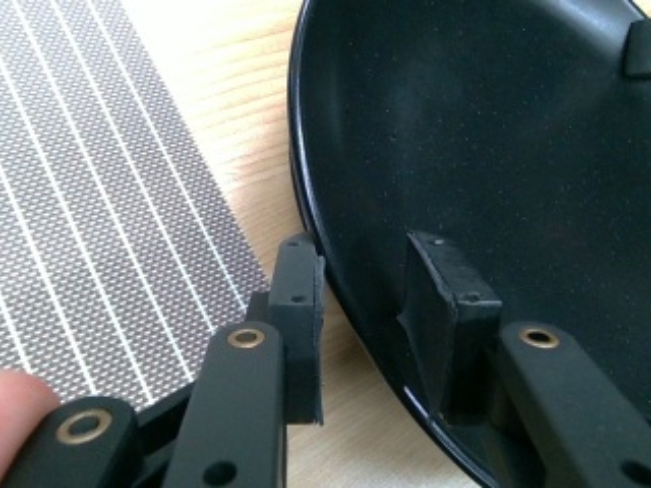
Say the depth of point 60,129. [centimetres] approximately 15.4 centimetres
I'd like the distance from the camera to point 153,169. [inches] approximately 6.3 inches
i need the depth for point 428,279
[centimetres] approximately 8.8 centimetres
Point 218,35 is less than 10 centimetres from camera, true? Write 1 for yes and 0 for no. 0
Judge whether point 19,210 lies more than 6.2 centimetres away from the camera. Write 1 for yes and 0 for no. 1
